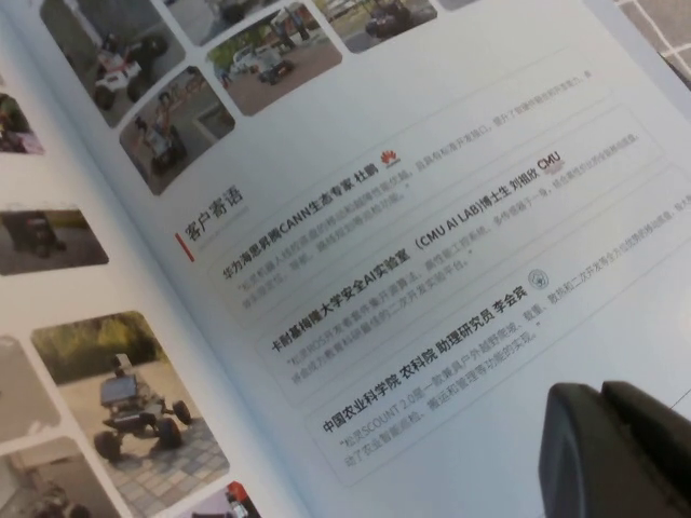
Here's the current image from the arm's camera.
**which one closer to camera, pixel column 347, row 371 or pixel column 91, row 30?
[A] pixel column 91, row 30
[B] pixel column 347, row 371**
B

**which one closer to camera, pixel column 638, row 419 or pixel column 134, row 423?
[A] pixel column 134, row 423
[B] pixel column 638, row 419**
B

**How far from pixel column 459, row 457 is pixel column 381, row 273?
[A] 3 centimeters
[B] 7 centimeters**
B

